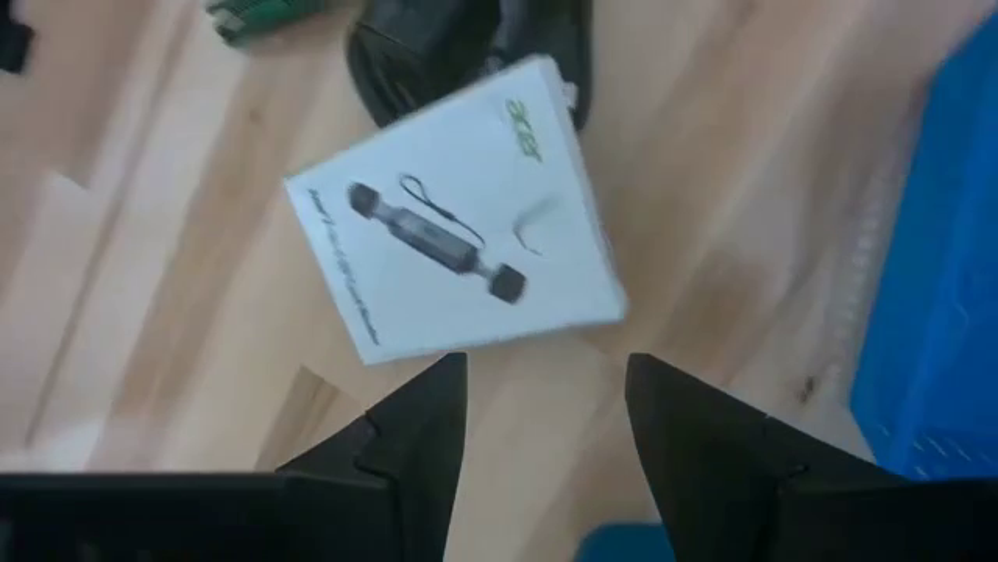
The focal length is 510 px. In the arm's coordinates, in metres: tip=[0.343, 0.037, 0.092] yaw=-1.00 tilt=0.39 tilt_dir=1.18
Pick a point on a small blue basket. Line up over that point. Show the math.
Small blue basket: at (927, 377)
Spot straight below the gripper: (574, 333)
Offset right in the image: about 0.096 m
Offset up in the image: about -0.007 m
Image right, in the arm's axes = (cos(yaw), sin(yaw)) = (cos(-1.00), sin(-1.00)) = (0.540, -0.841)
Image up, in the arm's axes = (-sin(yaw), cos(yaw)) = (0.841, 0.540)
Move = offset right * image right + offset up * image up = 0.096 * (0.540, -0.841) + (-0.007) * (0.841, 0.540) = (0.046, -0.085) m
Target = tip + move = (0.343, 0.037) + (0.046, -0.085) = (0.389, -0.048) m
Distance to move = sqrt(0.046^2 + (-0.085)^2) = 0.097 m
Lined up before the move (within 0.02 m)? 0.097 >= 0.02, so no
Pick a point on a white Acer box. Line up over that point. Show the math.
White Acer box: at (448, 217)
Spot straight below the gripper: (574, 333)
Offset right in the image: about -0.044 m
Offset up in the image: about 0.039 m
Image right, in the arm's axes = (cos(yaw), sin(yaw)) = (cos(-1.00), sin(-1.00)) = (0.540, -0.841)
Image up, in the arm's axes = (-sin(yaw), cos(yaw)) = (0.841, 0.540)
Move = offset right * image right + offset up * image up = -0.044 * (0.540, -0.841) + 0.039 * (0.841, 0.540) = (0.009, 0.058) m
Target = tip + move = (0.343, 0.037) + (0.009, 0.058) = (0.352, 0.095) m
Distance to move = sqrt(0.009^2 + 0.058^2) = 0.059 m
Lined up before the move (within 0.02 m)? 0.059 >= 0.02, so no
